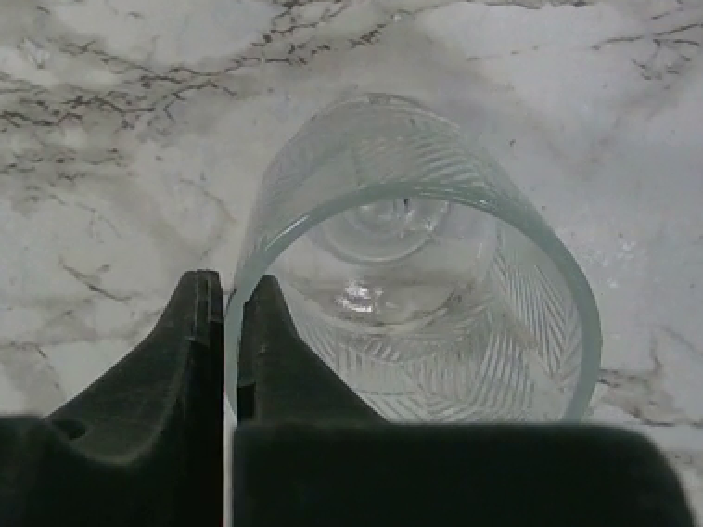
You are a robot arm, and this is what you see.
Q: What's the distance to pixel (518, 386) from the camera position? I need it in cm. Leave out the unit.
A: 15.6
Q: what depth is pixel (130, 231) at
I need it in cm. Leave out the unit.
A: 25.7
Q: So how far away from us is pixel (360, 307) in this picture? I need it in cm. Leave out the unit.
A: 20.5
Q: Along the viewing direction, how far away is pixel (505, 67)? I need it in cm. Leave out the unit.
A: 22.6
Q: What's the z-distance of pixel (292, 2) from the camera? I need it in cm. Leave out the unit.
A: 22.4
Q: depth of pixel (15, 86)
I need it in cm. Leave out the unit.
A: 24.3
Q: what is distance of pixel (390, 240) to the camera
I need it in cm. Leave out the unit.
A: 21.2
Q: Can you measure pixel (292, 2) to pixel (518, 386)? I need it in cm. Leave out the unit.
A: 13.8
